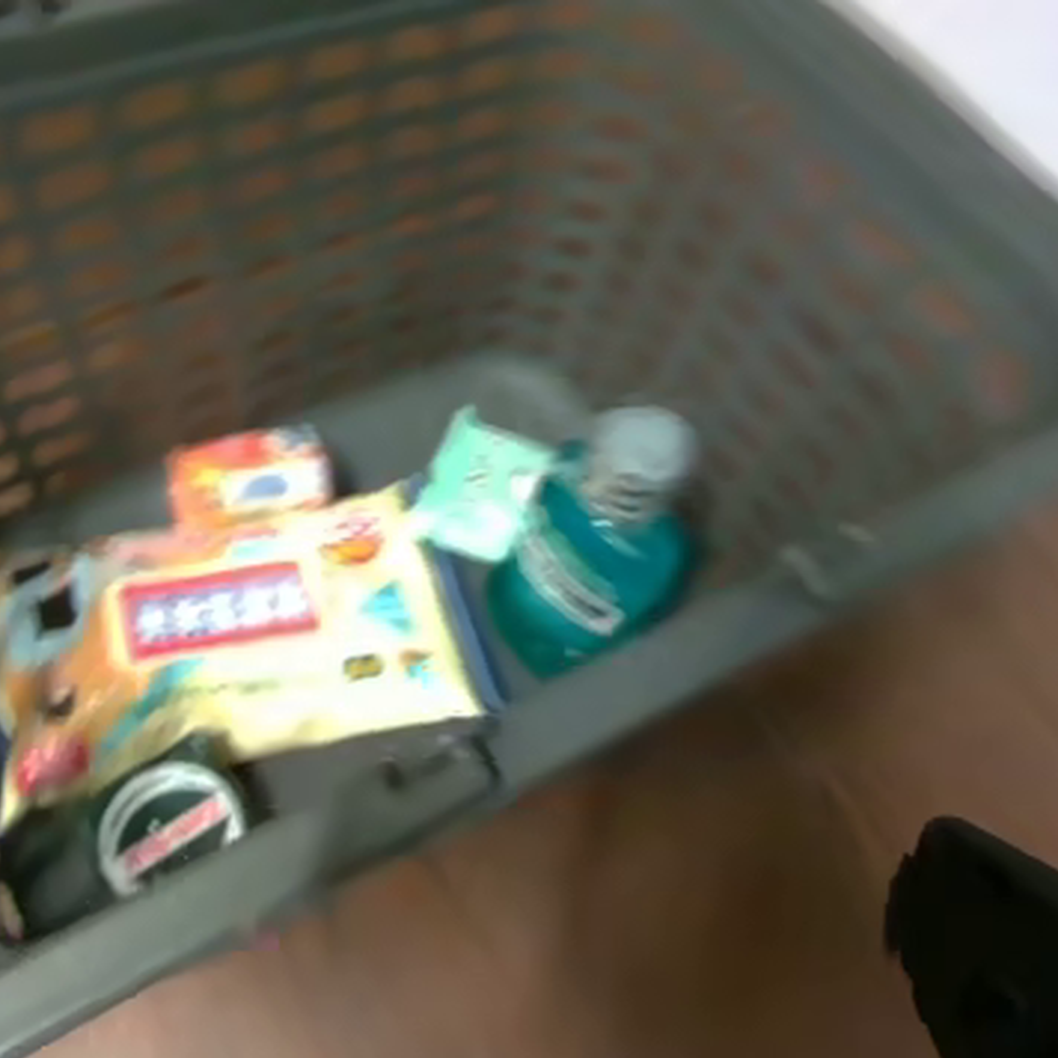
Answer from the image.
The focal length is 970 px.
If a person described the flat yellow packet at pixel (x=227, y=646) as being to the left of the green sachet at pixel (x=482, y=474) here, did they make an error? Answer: no
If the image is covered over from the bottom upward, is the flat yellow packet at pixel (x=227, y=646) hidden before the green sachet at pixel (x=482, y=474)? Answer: yes
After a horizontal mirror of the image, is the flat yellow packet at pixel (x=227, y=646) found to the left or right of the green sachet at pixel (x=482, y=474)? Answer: right
